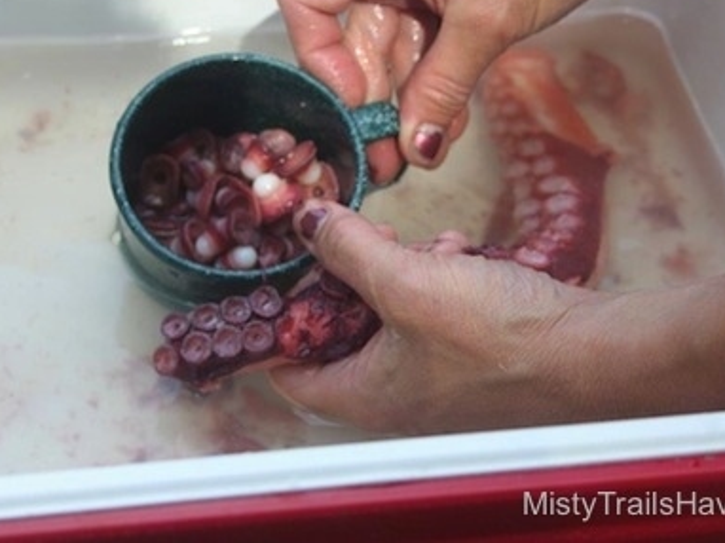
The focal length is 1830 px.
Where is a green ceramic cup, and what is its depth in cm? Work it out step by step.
Pixel: (228, 114)
Opposite edges: (122, 240), (327, 88)
Span in the image = sqrt((327 - 122)^2 + (240 - 88)^2) = 255 px
Actual span: about 8.9 cm
Depth = focal length * actual span / span in the image = 1830 * 8.9 / 255 = 63.9 cm
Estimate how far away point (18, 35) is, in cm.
73.0
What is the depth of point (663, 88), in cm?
75.5
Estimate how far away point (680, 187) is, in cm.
73.0
